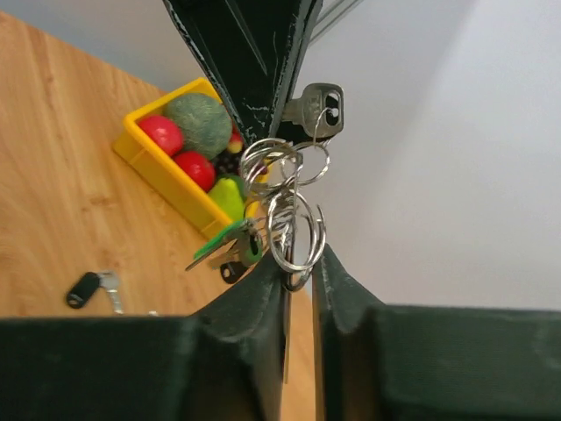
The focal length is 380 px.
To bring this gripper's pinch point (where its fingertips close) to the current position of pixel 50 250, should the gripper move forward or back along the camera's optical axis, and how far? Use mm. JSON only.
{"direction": "forward", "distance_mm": 254}

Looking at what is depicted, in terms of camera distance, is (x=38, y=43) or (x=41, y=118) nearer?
(x=41, y=118)

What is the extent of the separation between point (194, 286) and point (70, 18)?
496mm

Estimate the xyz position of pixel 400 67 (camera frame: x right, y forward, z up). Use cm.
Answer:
(25.3, 77.5, 30.0)

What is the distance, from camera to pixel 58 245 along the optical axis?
41.4 cm

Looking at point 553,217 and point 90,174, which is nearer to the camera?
point 90,174

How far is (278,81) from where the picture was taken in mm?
169

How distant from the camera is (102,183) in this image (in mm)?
515

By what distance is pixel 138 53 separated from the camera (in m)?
0.75

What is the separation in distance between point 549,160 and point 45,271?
74.4cm

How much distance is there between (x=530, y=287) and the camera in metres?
0.60

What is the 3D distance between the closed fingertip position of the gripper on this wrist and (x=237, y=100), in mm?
76

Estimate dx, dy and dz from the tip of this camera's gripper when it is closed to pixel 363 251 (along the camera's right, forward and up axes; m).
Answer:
(0.169, 0.614, -0.066)

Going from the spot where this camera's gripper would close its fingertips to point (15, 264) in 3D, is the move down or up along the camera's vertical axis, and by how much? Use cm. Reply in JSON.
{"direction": "down", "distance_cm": 3.4}

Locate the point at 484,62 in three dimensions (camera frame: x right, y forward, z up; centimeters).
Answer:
(38.8, 68.8, 28.1)

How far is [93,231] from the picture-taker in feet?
1.51

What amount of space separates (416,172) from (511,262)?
0.767 ft

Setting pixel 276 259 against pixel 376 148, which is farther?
pixel 376 148

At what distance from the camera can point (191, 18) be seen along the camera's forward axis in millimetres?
165

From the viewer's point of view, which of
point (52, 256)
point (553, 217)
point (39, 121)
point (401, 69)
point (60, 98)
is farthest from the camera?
point (401, 69)

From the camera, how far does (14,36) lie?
545 millimetres

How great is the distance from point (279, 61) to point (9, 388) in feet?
0.52

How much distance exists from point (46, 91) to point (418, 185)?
0.64 metres

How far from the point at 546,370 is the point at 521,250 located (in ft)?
2.32

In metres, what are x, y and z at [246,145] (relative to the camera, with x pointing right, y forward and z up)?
(-0.016, 0.182, 0.032)

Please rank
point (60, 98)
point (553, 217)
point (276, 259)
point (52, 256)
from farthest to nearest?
point (553, 217), point (60, 98), point (52, 256), point (276, 259)

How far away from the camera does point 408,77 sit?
76.3 cm
